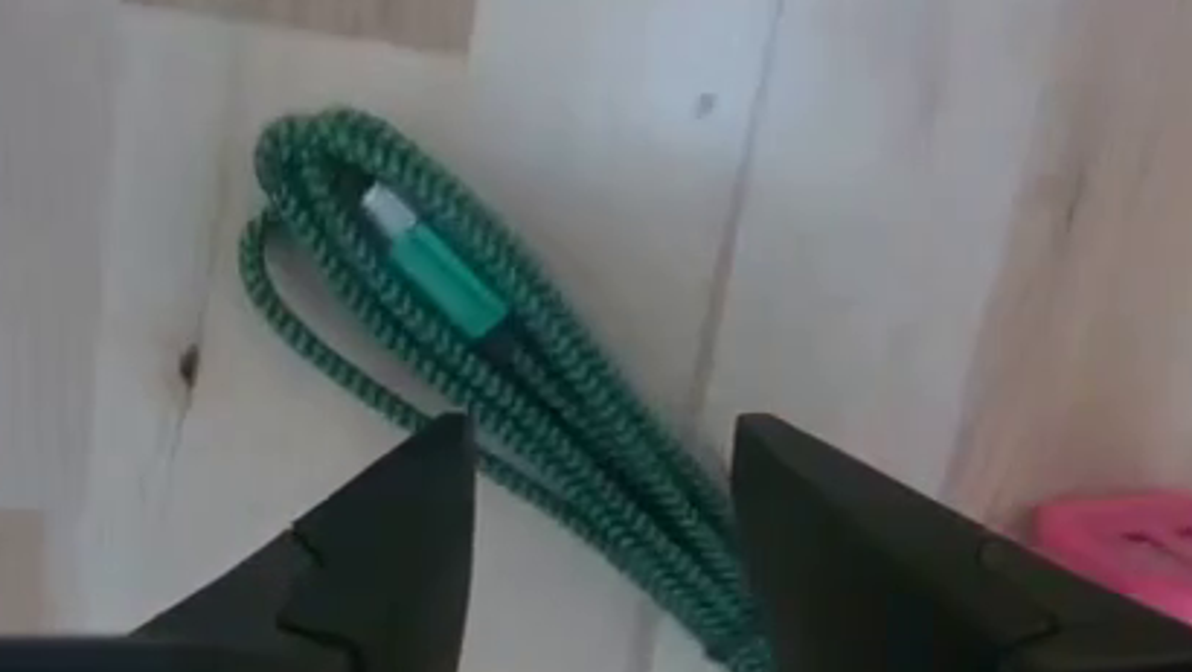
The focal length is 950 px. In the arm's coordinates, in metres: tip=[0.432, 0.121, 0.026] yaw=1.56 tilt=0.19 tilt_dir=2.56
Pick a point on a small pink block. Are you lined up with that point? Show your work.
Small pink block: at (1164, 545)
Going straight down, the gripper lands at: (573, 380)
Gap right in the picture ≈ 0.091 m
Gap up in the picture ≈ -0.026 m
Picture right, in the arm's axes = (cos(yaw), sin(yaw)) = (cos(1.56), sin(1.56)) = (0.011, 1.000)
Picture up, in the arm's axes = (-sin(yaw), cos(yaw)) = (-1.000, 0.011)
Move = gap right · picture right + gap up · picture up = 0.091 · (0.011, 1.000) + (-0.026) · (-1.000, 0.011) = (0.027, 0.091) m
Target = tip + move = (0.432, 0.121) + (0.027, 0.091) = (0.459, 0.212) m
Length of the move = √(0.027² + 0.091²) = 0.095 m
Lined up (within 0.02 m)? 0.095 ≥ 0.02, so no
